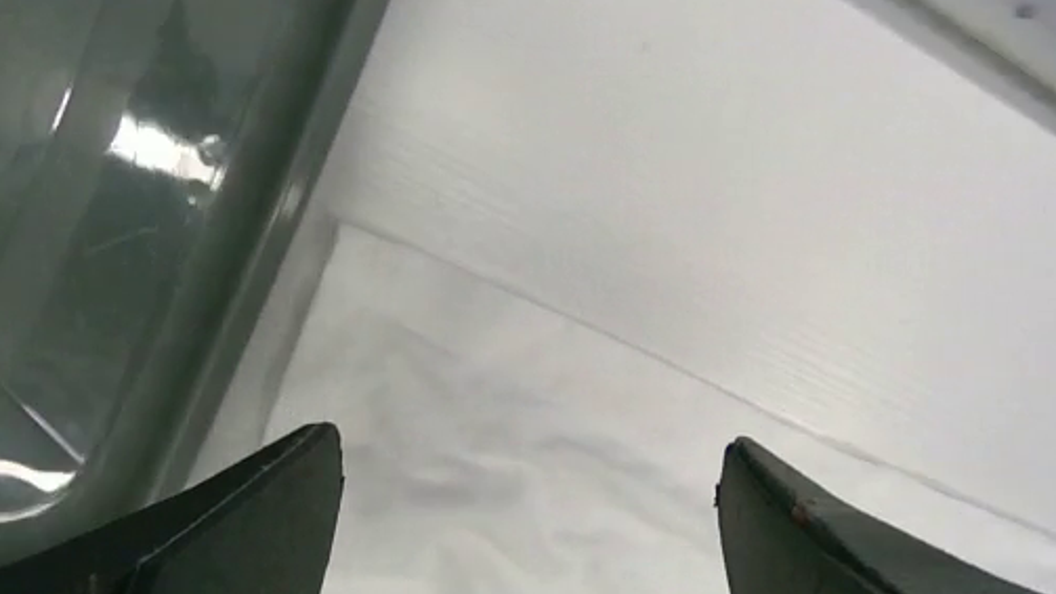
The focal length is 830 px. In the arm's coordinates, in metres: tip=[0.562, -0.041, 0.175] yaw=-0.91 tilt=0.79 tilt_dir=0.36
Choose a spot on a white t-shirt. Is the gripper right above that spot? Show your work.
White t-shirt: pixel (580, 534)
Where the gripper would land: (420, 344)
Gap right in the image ≈ 0.062 m
Gap up in the image ≈ -0.078 m
Image right, in the arm's axes = (cos(yaw), sin(yaw)) = (cos(-0.91), sin(-0.91)) = (0.614, -0.790)
Image up, in the arm's axes = (-sin(yaw), cos(yaw)) = (0.790, 0.614)
Move = gap right × image right + gap up × image up = 0.062 × (0.614, -0.790) + (-0.078) × (0.790, 0.614) = (-0.024, -0.097) m
Goal = tip + move = (0.562, -0.041) + (-0.024, -0.097) = (0.538, -0.138) m
Distance to move = √((-0.024)² + (-0.097)²) = 0.100 m
Lined up (within 0.02 m)? 0.100 ≥ 0.02, so no
